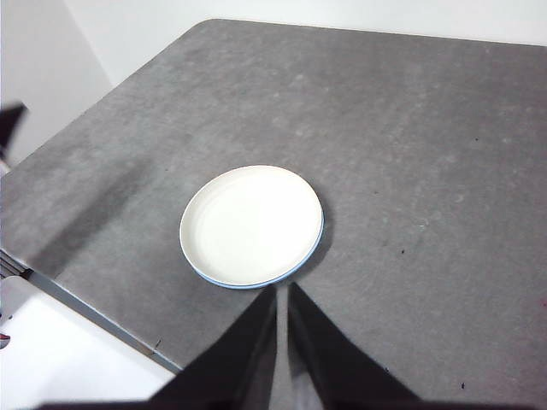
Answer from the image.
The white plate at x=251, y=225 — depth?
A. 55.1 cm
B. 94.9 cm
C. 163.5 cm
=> A
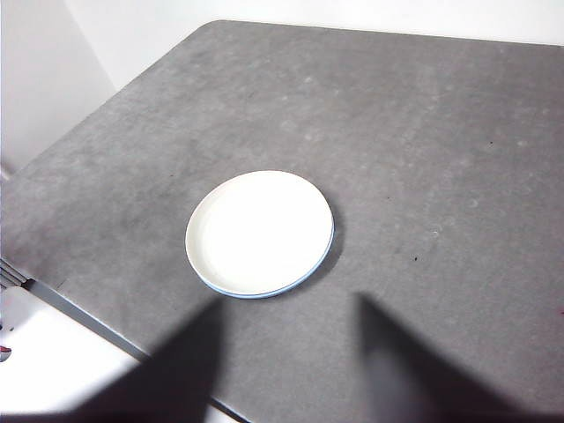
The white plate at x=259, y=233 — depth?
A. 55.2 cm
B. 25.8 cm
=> A
